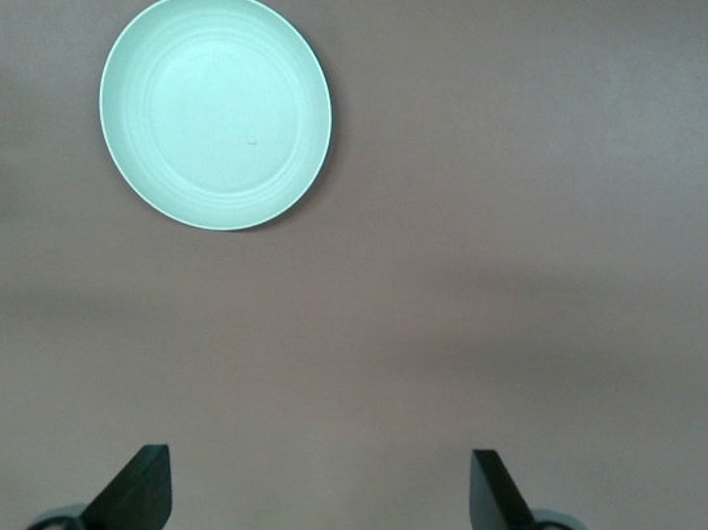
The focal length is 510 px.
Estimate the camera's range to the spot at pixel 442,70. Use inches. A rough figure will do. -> 20 in
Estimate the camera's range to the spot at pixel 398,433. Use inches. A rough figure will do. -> 24 in
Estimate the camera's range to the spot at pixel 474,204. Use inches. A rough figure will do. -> 22 in
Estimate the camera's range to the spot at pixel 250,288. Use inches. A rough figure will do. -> 22 in
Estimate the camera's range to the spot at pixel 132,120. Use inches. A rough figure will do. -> 20 in
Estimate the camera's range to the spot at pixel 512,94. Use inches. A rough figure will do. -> 21 in
